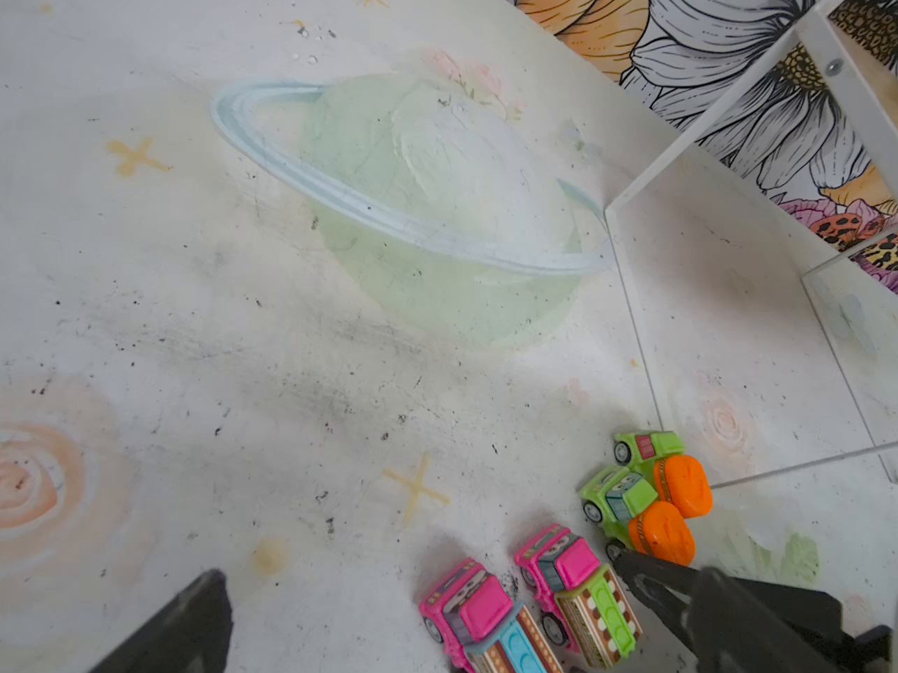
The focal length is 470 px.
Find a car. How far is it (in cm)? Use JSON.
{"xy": [505, 665], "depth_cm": 16.2}
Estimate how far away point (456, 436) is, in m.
0.228
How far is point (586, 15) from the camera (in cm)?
46.1
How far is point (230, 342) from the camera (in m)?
0.195
